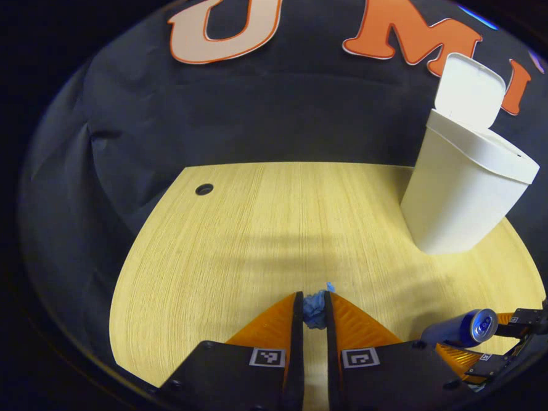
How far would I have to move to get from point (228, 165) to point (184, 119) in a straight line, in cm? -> roughly 20.4cm
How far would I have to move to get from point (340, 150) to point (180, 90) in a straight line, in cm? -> roughly 47.4cm
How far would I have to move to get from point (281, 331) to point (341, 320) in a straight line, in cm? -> roughly 3.4cm
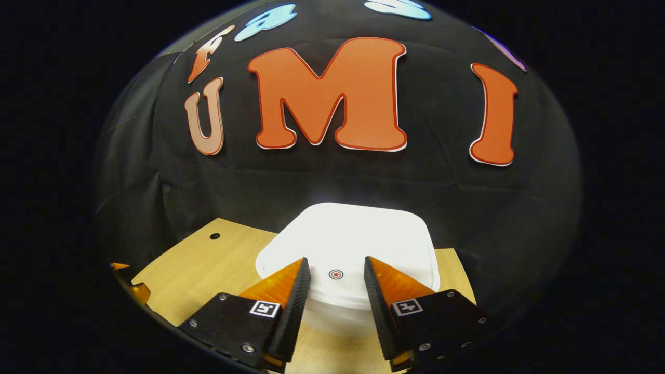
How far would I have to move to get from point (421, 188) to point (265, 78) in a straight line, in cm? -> roughly 47.1cm
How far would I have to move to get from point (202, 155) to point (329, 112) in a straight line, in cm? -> roughly 50.6cm
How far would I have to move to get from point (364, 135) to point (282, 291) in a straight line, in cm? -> roughly 31.9cm
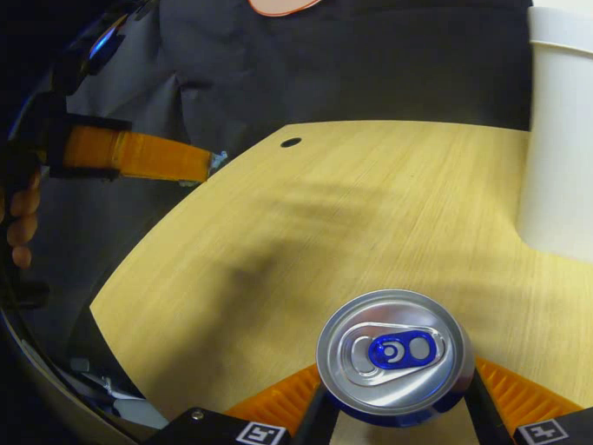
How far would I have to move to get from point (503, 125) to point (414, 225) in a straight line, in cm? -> roughly 36.5cm
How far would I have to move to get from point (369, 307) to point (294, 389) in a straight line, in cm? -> roughly 5.6cm
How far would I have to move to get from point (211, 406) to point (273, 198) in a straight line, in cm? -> roughly 35.2cm
